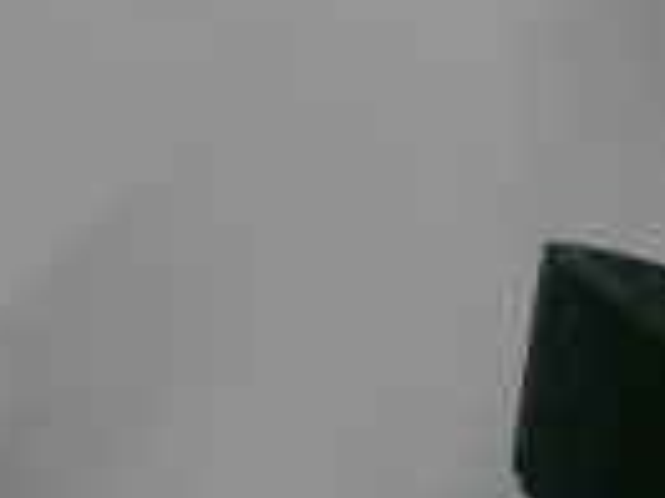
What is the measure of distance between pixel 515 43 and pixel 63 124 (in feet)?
0.31

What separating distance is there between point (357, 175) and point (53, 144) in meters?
0.05

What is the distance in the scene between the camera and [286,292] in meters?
0.18

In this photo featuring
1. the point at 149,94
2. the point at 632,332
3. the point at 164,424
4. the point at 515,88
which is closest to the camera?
the point at 632,332

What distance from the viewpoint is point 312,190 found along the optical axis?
0.621 ft

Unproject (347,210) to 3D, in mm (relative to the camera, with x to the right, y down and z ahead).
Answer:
(2, -6, 190)

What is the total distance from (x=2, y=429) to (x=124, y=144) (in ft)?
0.17

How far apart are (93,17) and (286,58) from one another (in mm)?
35

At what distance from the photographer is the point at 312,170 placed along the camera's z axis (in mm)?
192

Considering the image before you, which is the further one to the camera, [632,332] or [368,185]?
[368,185]

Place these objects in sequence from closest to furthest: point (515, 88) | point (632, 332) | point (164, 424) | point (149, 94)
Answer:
1. point (632, 332)
2. point (164, 424)
3. point (149, 94)
4. point (515, 88)

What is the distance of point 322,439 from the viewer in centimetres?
16.8

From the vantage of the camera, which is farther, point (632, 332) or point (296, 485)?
point (296, 485)

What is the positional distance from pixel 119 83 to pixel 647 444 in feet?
0.38

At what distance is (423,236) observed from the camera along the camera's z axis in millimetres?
195

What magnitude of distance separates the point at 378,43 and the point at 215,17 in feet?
0.10

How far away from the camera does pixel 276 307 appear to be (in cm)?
17.5

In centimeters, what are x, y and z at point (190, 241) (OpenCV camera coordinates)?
(-2.3, -0.1, 17.4)

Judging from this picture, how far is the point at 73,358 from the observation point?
0.16 meters

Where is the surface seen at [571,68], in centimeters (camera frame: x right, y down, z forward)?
(4.4, -3.4, 23.0)

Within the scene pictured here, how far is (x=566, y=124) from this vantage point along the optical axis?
0.22 meters

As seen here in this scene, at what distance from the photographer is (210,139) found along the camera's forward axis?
18.5 cm

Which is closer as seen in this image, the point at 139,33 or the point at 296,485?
the point at 296,485
